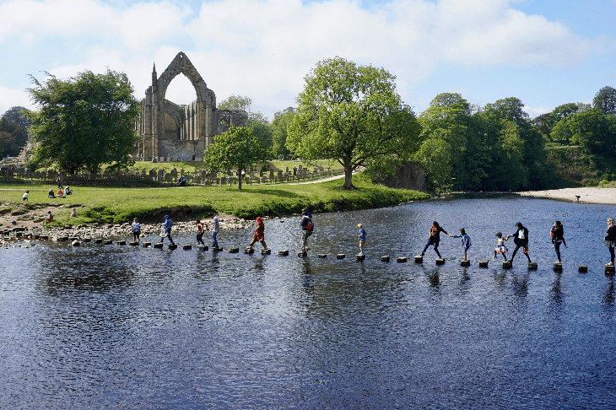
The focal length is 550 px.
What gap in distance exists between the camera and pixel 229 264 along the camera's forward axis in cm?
3193

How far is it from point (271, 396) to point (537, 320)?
1126 centimetres

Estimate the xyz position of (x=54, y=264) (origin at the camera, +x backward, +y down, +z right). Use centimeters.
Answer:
(-3193, 345, -1470)

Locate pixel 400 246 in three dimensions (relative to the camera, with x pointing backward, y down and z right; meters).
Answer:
(-38.60, 2.95, 6.51)

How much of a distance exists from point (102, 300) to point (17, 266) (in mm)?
10954

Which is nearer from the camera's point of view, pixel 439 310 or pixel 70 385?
pixel 70 385

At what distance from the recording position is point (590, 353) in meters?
16.9

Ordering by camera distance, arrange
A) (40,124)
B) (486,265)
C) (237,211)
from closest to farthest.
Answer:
(486,265), (237,211), (40,124)

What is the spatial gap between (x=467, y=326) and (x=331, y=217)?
41.7m

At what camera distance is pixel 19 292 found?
25.3 m

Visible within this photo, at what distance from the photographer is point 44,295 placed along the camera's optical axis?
2469 centimetres

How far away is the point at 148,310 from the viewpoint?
2234 centimetres

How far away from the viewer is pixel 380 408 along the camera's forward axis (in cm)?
1362

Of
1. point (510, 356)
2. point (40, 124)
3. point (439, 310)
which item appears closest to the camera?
point (510, 356)

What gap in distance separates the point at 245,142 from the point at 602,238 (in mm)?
43377

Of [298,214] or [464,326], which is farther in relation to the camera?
[298,214]

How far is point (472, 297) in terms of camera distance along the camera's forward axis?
2390 centimetres

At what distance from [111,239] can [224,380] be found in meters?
30.1

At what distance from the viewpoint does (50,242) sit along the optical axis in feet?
133

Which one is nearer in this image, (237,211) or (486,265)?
(486,265)

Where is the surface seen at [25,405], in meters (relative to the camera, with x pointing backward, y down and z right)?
(-14.04, 5.10, -7.19)

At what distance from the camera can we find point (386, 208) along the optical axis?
237ft

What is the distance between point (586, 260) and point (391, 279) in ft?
43.9
